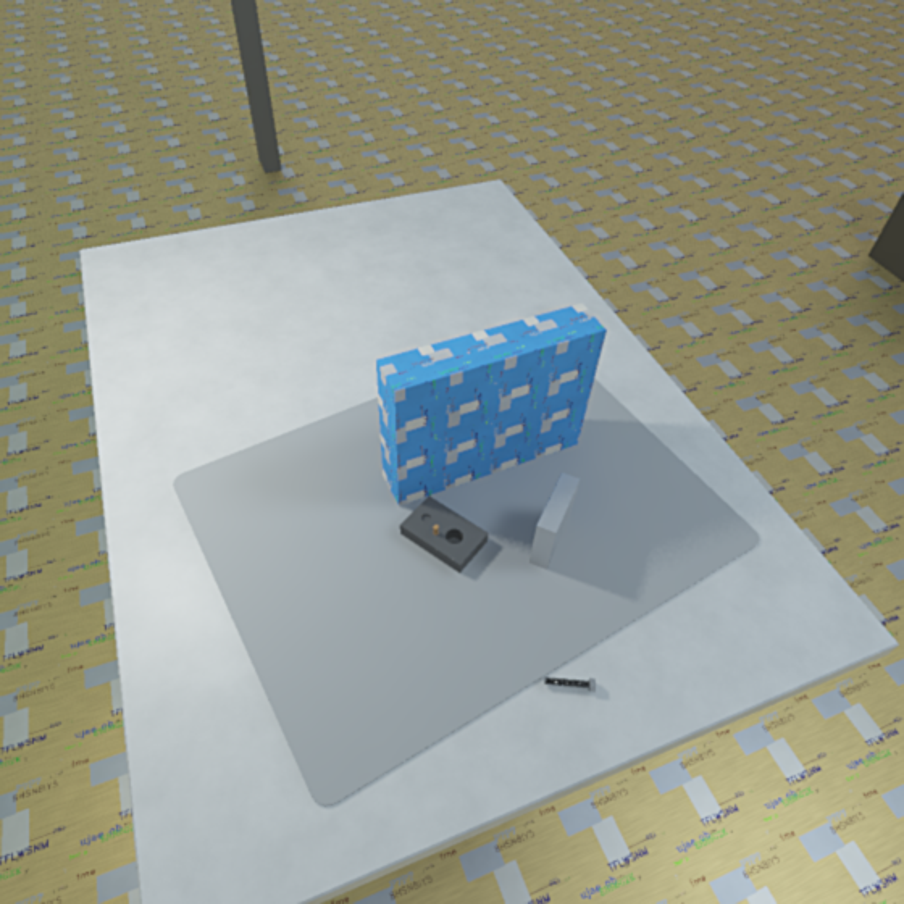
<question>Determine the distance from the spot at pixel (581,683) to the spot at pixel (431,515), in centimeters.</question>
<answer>24.0 cm.</answer>
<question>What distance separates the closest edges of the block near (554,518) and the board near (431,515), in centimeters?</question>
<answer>5.2 cm.</answer>
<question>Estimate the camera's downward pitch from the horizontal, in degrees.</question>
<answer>49°.</answer>
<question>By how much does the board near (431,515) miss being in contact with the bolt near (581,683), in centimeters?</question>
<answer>14.2 cm.</answer>
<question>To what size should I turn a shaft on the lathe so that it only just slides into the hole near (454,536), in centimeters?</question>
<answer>2.0 cm.</answer>
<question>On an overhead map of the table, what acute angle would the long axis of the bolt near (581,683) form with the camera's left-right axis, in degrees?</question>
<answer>4°.</answer>
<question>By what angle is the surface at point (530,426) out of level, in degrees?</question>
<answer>90°.</answer>
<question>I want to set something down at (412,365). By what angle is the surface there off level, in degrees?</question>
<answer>0°.</answer>
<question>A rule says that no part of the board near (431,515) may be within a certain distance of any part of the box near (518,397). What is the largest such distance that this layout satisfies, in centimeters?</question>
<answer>1.1 cm.</answer>
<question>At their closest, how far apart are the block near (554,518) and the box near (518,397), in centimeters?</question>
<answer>7.7 cm.</answer>
